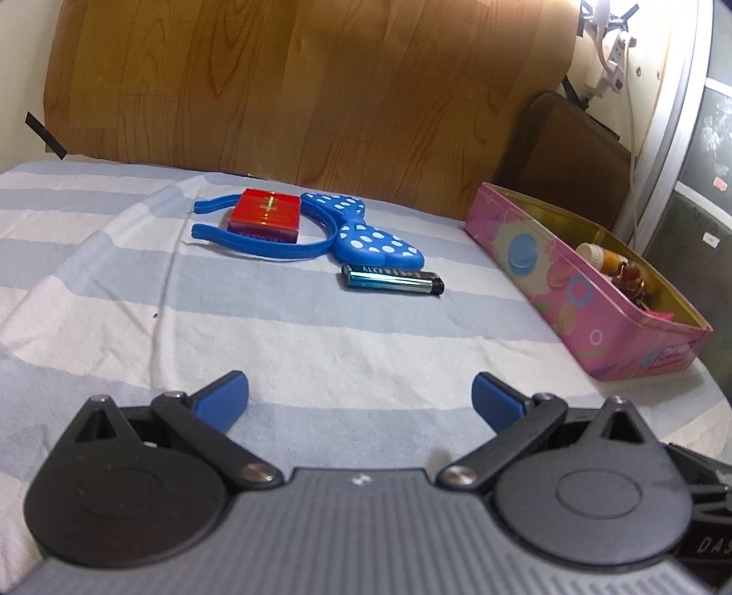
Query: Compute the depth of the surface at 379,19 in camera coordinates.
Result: 30.8 cm
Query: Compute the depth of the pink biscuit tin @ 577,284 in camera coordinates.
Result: 25.3 cm
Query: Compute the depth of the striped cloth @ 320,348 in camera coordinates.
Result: 18.7 cm
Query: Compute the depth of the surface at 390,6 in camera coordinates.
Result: 29.8 cm
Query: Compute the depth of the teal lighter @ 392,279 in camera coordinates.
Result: 25.1 cm
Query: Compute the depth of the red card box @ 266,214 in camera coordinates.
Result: 26.2 cm
